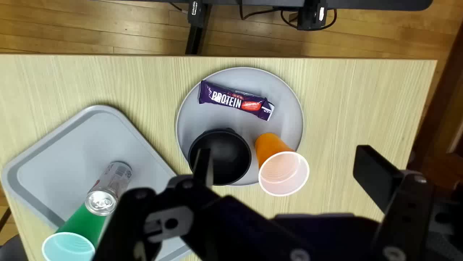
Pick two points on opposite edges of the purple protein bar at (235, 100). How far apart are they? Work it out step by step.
True size ≈ 15.0 cm
Edge pixels: (199, 91), (273, 110)
Size in pixels = √((273 − 199)² + (110 − 91)²) = 76 px
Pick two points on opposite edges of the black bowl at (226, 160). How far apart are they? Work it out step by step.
True size ≈ 11.9 cm
Edge pixels: (195, 139), (246, 172)
Size in pixels = √((246 − 195)² + (172 − 139)²) = 61 px
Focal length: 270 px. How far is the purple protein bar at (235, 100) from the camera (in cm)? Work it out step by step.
Distance from the camera = focal length × true size / size in pixels = 270 × 15.0 / 76 = 53.3 cm
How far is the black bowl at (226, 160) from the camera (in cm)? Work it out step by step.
Distance from the camera = focal length × true size / size in pixels = 270 × 11.9 / 61 = 52.7 cm
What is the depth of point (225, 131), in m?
0.502
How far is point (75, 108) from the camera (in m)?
0.515
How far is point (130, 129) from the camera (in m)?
0.519
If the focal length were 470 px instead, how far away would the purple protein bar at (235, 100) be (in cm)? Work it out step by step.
Distance from the camera = focal length × true size / size in pixels = 470 × 15.0 / 76 = 92.8 cm
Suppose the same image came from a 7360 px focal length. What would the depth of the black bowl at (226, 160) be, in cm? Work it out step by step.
Distance from the camera = focal length × true size / size in pixels = 7360 × 11.9 / 61 = 1435.8 cm
